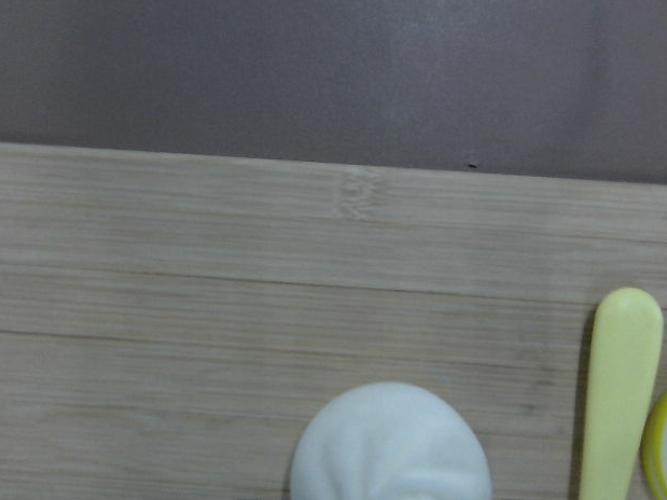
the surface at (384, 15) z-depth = 18.8 centimeters
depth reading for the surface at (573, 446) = 16.5 centimeters
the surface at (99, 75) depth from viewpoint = 18.6 centimeters
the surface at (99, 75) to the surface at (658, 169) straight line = 21.2 centimeters
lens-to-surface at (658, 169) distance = 18.5 centimeters
